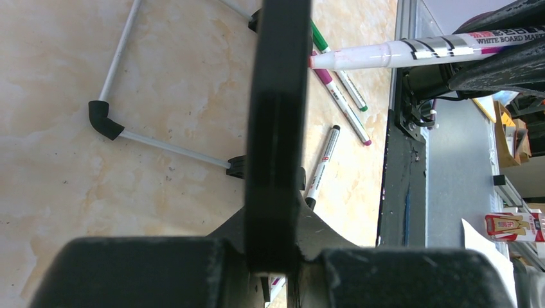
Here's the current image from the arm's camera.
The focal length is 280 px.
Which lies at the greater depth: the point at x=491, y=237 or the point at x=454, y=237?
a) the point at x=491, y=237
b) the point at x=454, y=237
a

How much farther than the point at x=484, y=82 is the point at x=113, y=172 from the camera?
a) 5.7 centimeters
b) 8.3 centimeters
a

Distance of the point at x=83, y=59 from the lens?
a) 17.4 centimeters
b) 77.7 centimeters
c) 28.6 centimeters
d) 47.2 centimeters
a

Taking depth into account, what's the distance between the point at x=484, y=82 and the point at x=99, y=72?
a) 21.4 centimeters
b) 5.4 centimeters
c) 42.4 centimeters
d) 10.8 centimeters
a

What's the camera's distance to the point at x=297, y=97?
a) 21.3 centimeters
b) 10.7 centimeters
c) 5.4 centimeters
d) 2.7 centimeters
c

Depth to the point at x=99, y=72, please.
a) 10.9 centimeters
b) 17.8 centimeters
b

